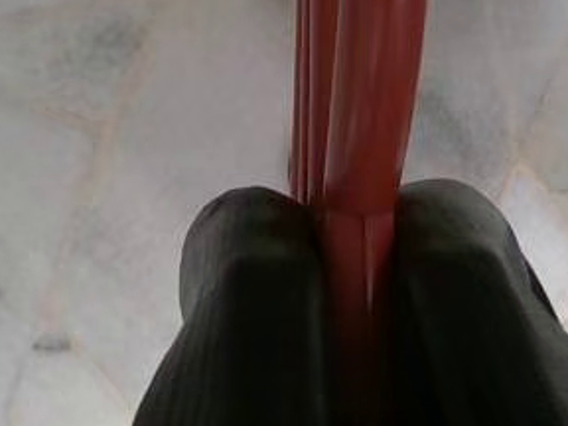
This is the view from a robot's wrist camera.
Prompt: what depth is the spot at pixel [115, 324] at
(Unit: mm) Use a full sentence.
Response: The spot at pixel [115, 324] sits 668 millimetres from the camera.

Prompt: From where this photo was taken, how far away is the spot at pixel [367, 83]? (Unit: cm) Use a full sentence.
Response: From the lens, the spot at pixel [367, 83] is about 7.2 centimetres away.

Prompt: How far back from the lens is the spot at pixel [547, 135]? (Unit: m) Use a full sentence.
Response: In this image, the depth of the spot at pixel [547, 135] is roughly 0.611 metres.

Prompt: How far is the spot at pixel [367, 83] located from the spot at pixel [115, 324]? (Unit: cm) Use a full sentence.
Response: The spot at pixel [367, 83] and the spot at pixel [115, 324] sit about 62.3 centimetres from each other.

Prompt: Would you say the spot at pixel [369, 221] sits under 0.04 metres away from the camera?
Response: nope

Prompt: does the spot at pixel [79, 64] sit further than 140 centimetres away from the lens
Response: nope

